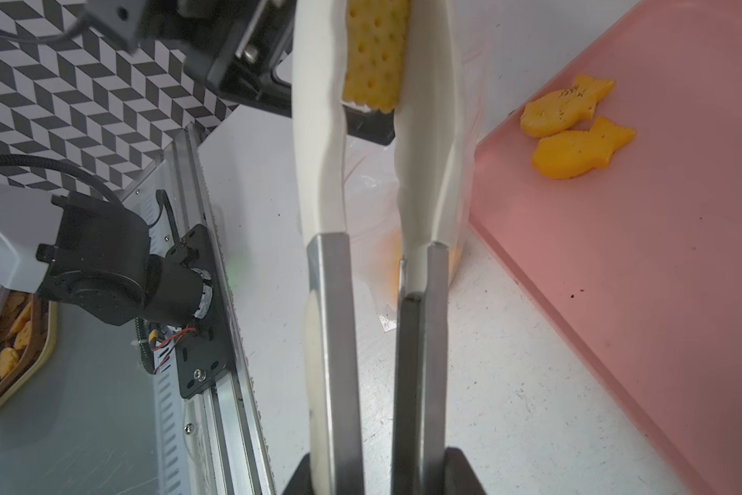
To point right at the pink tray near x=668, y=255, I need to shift 0.183m to the right and 0.003m up.
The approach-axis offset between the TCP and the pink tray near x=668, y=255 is 0.131m.
